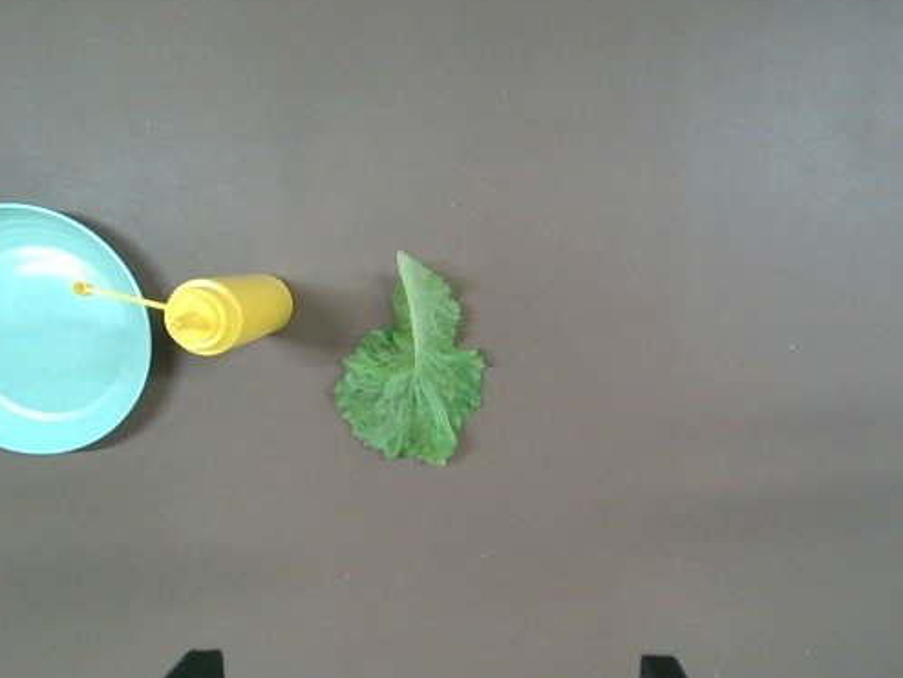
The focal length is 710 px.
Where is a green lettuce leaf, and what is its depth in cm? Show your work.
Pixel: (410, 388)
Edges: (378, 449), (452, 301)
Size in pixels = √((452 - 378)² + (449 - 301)²) = 165 px
Physical size ≈ 14.0 cm
Distance from the camera = focal length · physical size / size in pixels = 710 · 14.0 / 165 = 60.2 cm
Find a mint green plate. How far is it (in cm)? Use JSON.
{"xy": [35, 366], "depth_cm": 58.2}
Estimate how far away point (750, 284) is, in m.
0.575
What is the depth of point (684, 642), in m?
0.640
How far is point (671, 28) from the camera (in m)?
0.536
